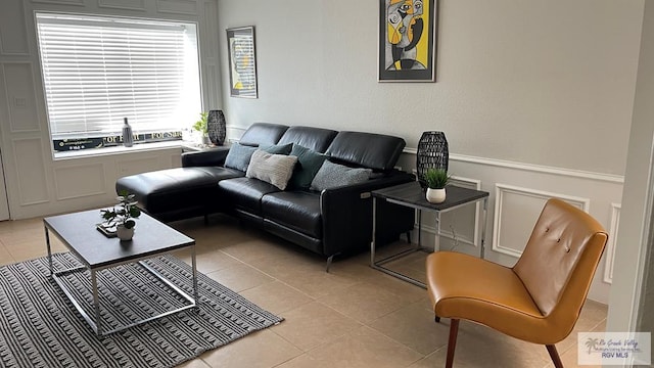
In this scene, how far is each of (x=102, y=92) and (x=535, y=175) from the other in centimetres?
471

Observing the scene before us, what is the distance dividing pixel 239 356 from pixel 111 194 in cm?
374

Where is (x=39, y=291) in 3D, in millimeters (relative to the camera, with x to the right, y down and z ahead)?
(-1929, 723, 3289)

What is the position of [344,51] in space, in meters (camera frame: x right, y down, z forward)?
(0.16, -1.19, 4.41)

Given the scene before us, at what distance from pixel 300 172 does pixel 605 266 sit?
2.35 m

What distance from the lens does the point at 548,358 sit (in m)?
2.46

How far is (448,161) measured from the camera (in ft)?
11.8

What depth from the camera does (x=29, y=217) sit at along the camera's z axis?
5.03 meters

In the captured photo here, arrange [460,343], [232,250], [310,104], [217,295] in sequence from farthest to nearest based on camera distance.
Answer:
[310,104], [232,250], [217,295], [460,343]

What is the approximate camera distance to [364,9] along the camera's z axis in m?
4.16

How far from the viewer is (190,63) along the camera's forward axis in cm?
616

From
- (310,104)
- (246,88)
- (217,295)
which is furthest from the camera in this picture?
(246,88)

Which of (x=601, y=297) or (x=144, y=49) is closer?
(x=601, y=297)

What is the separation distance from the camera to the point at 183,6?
580cm

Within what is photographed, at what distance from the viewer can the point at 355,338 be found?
8.73ft

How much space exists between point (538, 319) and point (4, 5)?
5.20 metres

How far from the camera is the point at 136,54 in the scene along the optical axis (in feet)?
18.9

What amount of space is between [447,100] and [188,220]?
9.16ft

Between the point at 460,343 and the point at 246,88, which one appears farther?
the point at 246,88

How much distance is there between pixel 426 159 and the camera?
11.6ft

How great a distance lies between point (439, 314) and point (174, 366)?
1322 mm

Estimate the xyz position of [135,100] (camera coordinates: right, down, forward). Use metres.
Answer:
(-2.29, -1.00, 5.88)

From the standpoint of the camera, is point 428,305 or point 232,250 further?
point 232,250
